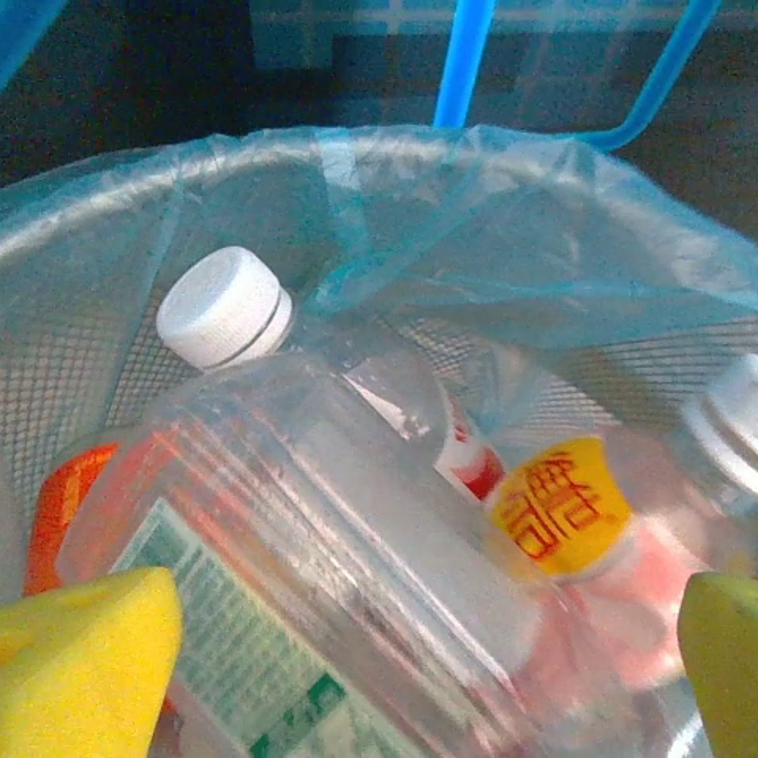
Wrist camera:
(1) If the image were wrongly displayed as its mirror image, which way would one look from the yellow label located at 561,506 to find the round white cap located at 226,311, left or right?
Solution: right
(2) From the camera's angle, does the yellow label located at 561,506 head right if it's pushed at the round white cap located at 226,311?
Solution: no
